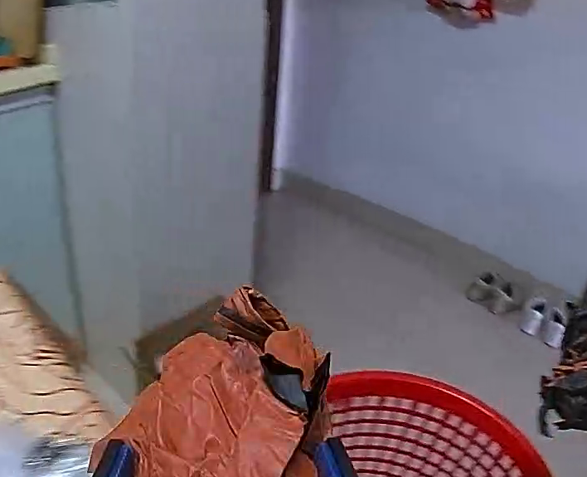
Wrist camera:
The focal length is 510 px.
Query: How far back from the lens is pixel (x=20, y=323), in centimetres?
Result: Looks like 34.2 centimetres.
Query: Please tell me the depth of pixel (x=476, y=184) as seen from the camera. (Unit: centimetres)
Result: I'd estimate 192.4 centimetres.
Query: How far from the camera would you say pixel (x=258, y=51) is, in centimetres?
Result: Roughly 97.4 centimetres.
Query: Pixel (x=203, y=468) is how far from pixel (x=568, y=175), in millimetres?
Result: 1888 millimetres
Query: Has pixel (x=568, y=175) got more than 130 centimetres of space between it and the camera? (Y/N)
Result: Y
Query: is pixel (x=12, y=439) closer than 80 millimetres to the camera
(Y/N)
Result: N
